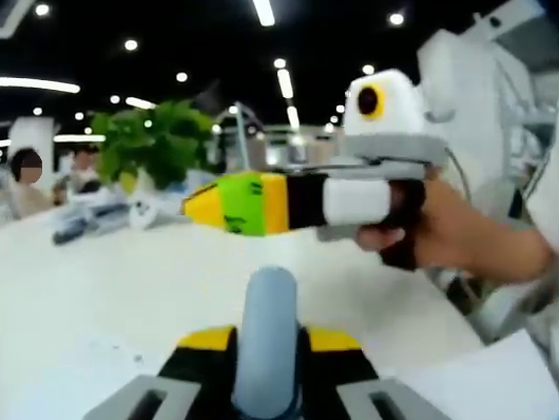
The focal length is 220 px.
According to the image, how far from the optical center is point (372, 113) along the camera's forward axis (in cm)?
13.9

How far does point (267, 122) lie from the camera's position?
17.139ft

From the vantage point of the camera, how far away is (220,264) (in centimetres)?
23.3

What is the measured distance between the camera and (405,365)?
0.09 meters

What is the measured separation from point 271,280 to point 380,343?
0.09 m

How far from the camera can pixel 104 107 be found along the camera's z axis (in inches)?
145.13

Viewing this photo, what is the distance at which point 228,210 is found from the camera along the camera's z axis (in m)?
0.10

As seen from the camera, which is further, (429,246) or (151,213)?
(151,213)

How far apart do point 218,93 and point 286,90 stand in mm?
3301

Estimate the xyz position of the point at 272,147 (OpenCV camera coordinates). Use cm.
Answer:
(-17.7, -165.4, 576.5)

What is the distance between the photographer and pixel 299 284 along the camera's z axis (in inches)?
7.64

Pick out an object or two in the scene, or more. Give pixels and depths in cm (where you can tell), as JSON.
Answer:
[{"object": "white table", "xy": [68, 300]}, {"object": "green potted plant", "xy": [156, 142], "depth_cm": 36.7}, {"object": "person", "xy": [25, 172]}]

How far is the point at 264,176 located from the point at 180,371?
3.51 inches

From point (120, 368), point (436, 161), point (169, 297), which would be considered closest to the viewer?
point (120, 368)

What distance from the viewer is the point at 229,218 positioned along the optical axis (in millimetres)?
105

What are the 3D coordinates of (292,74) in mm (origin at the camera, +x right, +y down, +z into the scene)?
(267, -2672, 3841)

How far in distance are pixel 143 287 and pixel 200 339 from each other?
0.13 meters

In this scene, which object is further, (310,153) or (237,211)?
(310,153)
